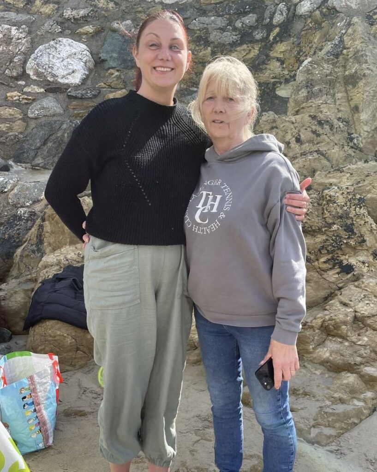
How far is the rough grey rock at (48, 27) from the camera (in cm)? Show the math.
Endpoints: (36, 32), (62, 30)
True size ≈ 26.7 cm
Apparent size = √((62 − 36)² + (32 − 30)²) = 26 px
Focal length ≈ 460 px
Depth = focal length × true size / apparent size = 460 × 26.7 / 26 = 472.4 cm
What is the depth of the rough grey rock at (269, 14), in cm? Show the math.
Endpoints: (271, 4), (265, 24)
True size ≈ 19.0 cm
Apparent size = √((271 − 265)² + (24 − 4)²) = 21 px
Depth = focal length × true size / apparent size = 460 × 19.0 / 21 = 416.2 cm
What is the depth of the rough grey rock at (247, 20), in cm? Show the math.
Endpoints: (235, 23), (257, 19)
True size ≈ 21.0 cm
Apparent size = √((257 − 235)² + (23 − 19)²) = 22 px
Depth = focal length × true size / apparent size = 460 × 21.0 / 22 = 439.1 cm
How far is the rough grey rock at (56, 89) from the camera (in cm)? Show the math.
Endpoints: (44, 89), (68, 89)
True size ≈ 24.3 cm
Apparent size = 68 − 44 = 24 px
Depth = focal length × true size / apparent size = 460 × 24.3 / 24 = 465.8 cm
